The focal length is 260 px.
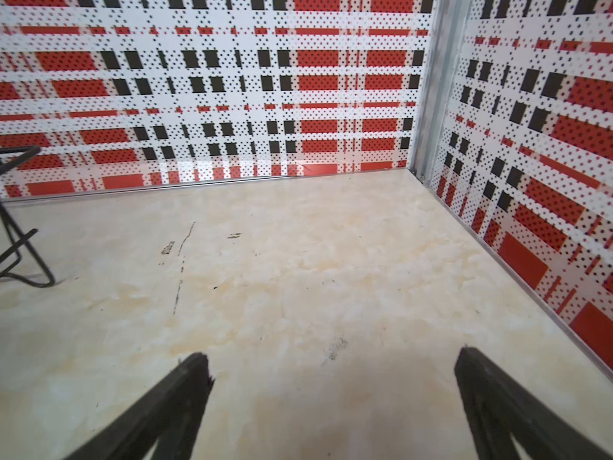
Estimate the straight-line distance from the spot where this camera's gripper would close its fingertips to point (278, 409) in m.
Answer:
0.12

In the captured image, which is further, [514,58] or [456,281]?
[514,58]

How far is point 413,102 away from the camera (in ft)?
1.49

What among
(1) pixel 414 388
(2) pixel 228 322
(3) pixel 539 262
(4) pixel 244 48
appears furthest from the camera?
(4) pixel 244 48

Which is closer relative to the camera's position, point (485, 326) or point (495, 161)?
point (485, 326)

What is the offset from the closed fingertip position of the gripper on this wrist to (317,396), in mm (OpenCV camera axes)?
(0, 64, 94)

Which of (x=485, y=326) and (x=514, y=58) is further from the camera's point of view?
(x=514, y=58)

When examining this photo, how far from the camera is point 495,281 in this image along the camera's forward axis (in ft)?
0.83

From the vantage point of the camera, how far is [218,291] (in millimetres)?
272

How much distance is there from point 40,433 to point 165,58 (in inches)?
16.81

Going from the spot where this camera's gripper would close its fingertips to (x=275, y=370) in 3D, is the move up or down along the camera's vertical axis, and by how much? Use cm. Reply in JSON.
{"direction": "down", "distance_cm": 5.4}

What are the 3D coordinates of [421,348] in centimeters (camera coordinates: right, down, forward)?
(9.6, 9.2, 20.7)

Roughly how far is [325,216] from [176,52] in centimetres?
32.3

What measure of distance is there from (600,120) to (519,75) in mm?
111

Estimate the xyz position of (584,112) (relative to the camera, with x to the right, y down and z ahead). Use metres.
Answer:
(0.271, -0.107, 0.220)

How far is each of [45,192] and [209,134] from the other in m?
0.30

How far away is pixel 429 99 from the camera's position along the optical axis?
1.407 ft

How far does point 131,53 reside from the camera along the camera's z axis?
0.40 meters

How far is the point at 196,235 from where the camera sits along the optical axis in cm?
34.6

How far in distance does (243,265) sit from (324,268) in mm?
91

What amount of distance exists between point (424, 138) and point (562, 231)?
0.27m

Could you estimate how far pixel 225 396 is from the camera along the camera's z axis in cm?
19.6

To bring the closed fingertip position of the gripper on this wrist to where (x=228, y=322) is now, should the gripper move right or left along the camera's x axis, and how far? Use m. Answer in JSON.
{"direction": "left", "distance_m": 0.078}

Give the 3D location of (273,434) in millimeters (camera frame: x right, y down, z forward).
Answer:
(-20, 125, 174)

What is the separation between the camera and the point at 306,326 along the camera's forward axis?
23.3 cm

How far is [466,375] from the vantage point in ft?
0.28

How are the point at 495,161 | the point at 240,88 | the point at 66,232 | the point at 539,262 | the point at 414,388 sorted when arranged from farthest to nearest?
the point at 240,88 > the point at 66,232 > the point at 495,161 > the point at 539,262 > the point at 414,388
